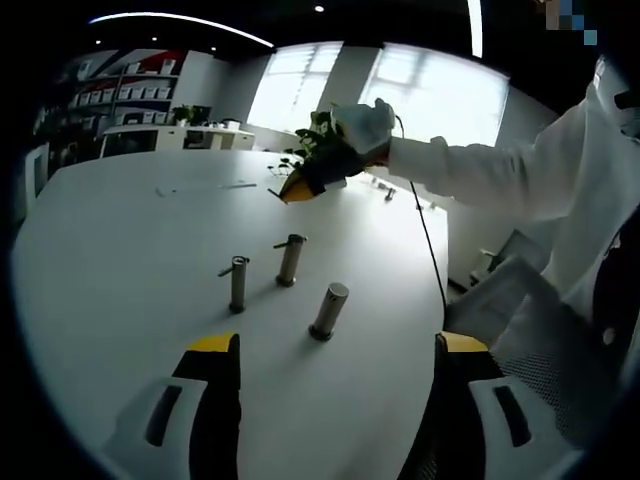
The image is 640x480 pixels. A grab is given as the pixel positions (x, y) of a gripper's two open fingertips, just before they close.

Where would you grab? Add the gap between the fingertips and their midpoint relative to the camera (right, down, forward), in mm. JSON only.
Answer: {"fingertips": [[313, 301], [344, 321]], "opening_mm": 38, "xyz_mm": [-4, 66, 201]}

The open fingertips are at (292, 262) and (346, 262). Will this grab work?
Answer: No

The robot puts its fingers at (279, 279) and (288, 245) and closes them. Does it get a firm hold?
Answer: Yes

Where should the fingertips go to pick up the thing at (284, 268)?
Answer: [[283, 248], [303, 269]]

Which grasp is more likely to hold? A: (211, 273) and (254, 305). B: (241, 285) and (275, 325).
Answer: A

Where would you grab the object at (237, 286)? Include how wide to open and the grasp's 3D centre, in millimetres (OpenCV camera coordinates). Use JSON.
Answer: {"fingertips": [[215, 295], [246, 278]], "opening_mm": 41, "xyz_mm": [-97, 41, 184]}

